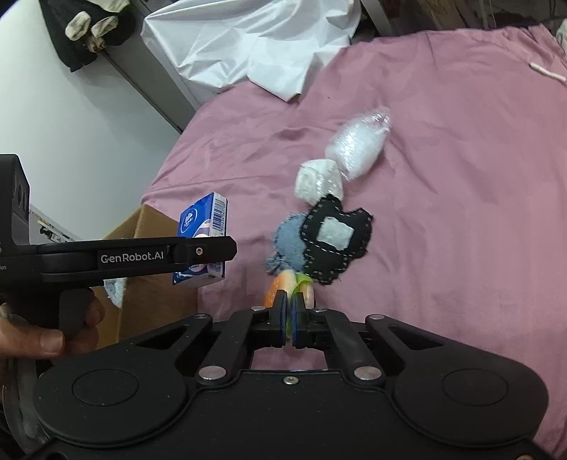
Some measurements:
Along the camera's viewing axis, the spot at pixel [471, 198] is 183 mm out.
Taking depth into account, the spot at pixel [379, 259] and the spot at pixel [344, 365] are 152 mm apart.
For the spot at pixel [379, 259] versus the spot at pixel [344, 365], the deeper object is the spot at pixel [379, 259].
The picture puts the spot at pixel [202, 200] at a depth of 223 mm.
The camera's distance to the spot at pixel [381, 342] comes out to 75 mm.
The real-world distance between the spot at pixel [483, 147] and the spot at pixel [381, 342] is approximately 237 mm.
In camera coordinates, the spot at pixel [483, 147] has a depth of 200 mm.
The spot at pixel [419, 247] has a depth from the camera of 186 mm.
